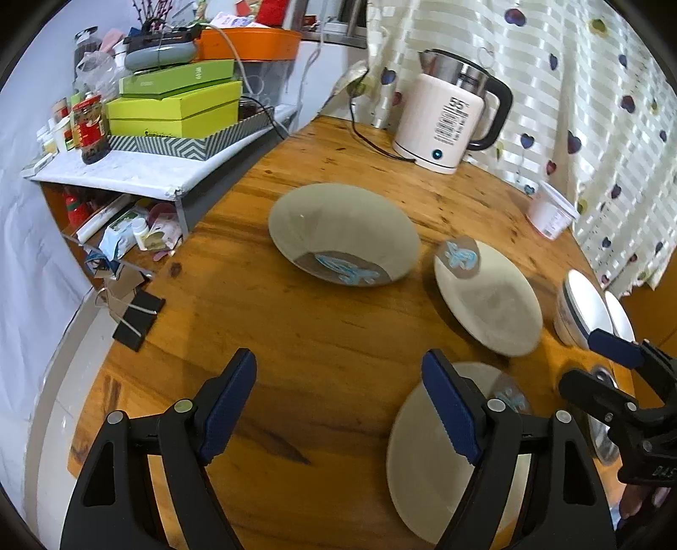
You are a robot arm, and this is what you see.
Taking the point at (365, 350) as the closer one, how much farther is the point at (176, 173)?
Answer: Approx. 10.2 cm.
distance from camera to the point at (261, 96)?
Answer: Approx. 46.7 cm.
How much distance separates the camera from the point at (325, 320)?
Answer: Approx. 20.0 cm.
